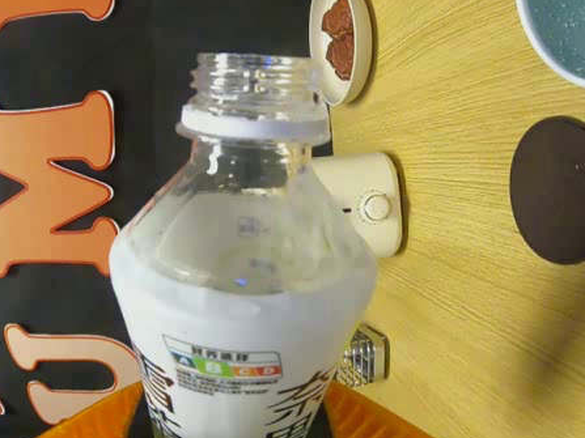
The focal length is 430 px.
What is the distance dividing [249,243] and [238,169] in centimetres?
1.7

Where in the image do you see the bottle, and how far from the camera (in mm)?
[238, 289], 74 mm

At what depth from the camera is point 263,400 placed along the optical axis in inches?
3.42

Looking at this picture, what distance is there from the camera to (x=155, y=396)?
0.316 feet

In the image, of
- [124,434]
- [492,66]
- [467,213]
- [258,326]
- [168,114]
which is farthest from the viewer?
[168,114]

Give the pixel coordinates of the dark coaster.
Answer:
[566, 188]

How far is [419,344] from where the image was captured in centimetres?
39.6

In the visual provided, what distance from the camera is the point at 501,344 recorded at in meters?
0.276

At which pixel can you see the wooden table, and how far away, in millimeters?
[559,341], 219 millimeters

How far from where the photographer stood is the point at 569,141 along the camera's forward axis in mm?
212

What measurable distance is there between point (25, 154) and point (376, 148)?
0.572 metres

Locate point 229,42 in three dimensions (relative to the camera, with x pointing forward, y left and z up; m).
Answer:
(0.653, 0.097, 0.337)

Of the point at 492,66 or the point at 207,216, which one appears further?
the point at 492,66

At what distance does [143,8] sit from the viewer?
622 millimetres

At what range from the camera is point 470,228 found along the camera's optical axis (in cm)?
31.9

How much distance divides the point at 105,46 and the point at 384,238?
22.72 inches

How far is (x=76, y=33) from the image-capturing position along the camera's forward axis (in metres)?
0.610

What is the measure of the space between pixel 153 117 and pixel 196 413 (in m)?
0.647

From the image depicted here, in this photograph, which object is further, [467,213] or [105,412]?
[467,213]

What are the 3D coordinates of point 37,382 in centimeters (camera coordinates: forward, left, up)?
(69.3, 49.6, -38.9)
